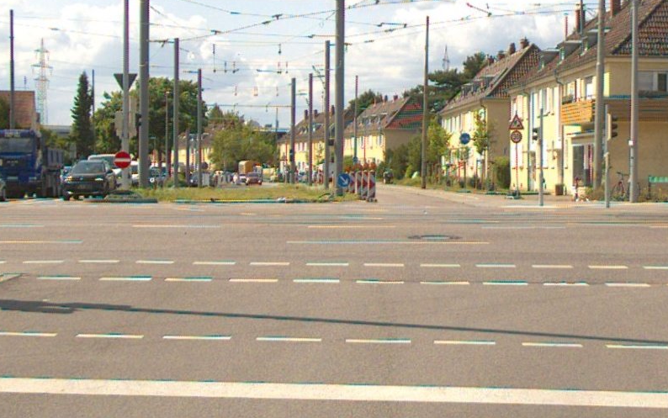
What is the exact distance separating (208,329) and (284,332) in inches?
25.8

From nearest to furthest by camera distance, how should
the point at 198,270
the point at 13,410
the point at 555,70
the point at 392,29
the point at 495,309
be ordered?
the point at 13,410
the point at 495,309
the point at 198,270
the point at 392,29
the point at 555,70

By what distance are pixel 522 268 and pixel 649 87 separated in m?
47.7

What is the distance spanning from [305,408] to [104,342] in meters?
3.02

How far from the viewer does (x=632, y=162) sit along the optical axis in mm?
52551

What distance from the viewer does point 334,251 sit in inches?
726

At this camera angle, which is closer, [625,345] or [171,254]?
[625,345]

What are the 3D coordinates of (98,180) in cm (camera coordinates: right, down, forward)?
(-997, -117, 5883)

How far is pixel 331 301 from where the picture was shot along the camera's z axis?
13481 mm

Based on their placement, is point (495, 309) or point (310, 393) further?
point (495, 309)

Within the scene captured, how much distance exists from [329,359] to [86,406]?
2.26 m

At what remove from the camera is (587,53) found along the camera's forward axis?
2744 inches

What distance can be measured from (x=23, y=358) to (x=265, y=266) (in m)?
7.02

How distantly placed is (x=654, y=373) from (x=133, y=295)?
19.8 feet

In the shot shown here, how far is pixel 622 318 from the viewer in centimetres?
1243

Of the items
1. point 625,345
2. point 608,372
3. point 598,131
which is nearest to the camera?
point 608,372

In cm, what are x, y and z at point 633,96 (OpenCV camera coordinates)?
(1177, -422, 5244)

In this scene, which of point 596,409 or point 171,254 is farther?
point 171,254

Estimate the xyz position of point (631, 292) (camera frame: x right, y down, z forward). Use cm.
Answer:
(316, 85, 1428)

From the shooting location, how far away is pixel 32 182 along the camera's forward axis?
67.6 meters

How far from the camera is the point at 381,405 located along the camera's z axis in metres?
8.17

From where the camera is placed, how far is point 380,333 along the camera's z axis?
37.2 ft

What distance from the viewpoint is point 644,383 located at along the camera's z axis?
907 cm
